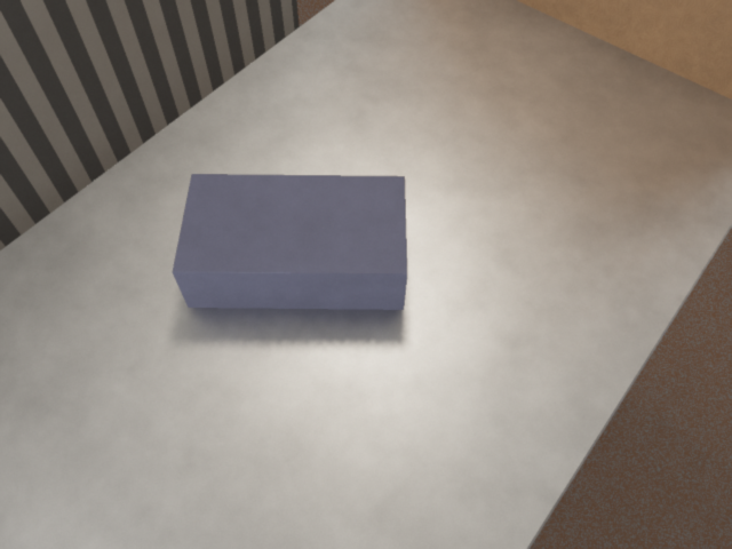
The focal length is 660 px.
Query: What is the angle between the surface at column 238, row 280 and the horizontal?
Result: ~90 degrees
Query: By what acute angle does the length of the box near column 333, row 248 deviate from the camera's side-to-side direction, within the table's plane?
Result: ~1 degree
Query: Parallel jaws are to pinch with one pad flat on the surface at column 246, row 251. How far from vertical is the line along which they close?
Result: ~0 degrees
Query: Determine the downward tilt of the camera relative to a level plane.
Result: ~58 degrees
